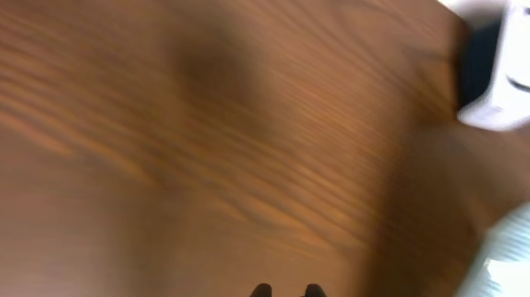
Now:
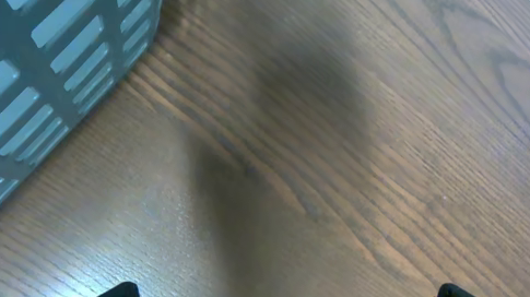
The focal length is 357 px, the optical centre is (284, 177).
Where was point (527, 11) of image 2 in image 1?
out of view
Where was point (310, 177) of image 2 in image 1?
[164, 151]
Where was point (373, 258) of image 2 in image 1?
[245, 215]
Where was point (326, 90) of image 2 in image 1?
[163, 60]
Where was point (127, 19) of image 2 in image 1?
out of view
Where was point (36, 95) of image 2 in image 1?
out of view
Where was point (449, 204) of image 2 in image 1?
[313, 148]
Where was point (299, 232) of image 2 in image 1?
[163, 206]
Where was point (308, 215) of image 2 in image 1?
[169, 189]
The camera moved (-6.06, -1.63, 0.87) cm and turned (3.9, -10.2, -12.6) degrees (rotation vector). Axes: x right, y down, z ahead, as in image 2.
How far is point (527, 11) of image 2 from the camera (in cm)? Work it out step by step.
Match in image 1: out of view, so can't triangulate
Depth: about 39.6 cm
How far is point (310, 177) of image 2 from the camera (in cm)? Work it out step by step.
Match in image 1: (164, 151)
Lens distortion: small
With the camera's turn undone = (164, 151) rotated by (-3.9, 10.2, 12.6) degrees = (237, 158)
Shift in x = 237 - 310 = -73 px
Pixels from centre = 237 - 284 = -47 px
Depth = (focal length * move right - pixels from centre * move ahead) / shift = (357 * (-6.06) - (-47) * 0.87) / (-73) = (-2163.42 - (-40.89)) / (-73) = -2122.53 / (-73) = 29.1 cm
